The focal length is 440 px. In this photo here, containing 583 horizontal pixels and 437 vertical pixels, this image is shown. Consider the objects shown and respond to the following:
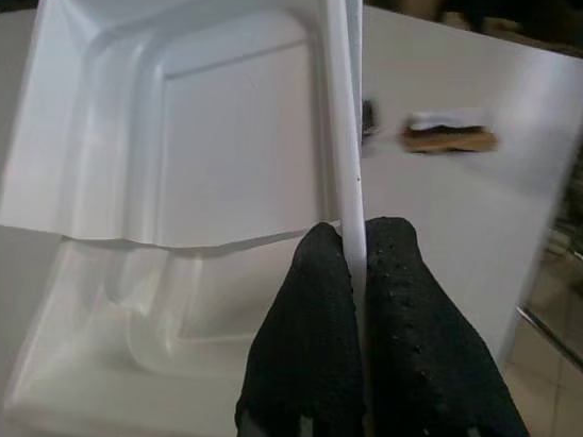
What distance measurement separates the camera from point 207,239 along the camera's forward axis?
156 mm

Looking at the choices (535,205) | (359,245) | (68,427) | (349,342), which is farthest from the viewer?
(535,205)

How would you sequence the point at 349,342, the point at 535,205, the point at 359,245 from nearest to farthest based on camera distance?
the point at 349,342 → the point at 359,245 → the point at 535,205

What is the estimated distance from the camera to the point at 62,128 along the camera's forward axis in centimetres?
16.9

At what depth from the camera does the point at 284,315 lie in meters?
0.066

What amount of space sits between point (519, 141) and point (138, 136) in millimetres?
347

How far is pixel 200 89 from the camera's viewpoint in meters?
0.171

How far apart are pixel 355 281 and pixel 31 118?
5.80 inches

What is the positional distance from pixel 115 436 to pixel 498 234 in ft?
0.858

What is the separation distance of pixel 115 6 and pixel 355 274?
157mm

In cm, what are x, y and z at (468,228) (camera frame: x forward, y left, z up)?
(29.6, -12.4, -0.7)

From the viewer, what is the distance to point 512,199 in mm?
323

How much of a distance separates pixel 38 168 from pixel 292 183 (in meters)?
0.097

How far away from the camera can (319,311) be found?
6.4 cm

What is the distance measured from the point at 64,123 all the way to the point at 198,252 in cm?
7.4

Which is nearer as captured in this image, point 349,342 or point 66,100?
point 349,342

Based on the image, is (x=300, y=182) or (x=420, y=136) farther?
(x=420, y=136)

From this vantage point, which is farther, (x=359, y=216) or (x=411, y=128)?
(x=411, y=128)

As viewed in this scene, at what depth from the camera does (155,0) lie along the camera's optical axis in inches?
6.62

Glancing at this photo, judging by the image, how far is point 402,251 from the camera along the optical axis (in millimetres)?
76

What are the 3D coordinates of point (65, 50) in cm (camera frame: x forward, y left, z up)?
(17.4, 9.0, 6.7)

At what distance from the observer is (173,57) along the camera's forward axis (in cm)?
18.1

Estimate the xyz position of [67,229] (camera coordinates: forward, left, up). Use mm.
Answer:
(166, 84, -4)
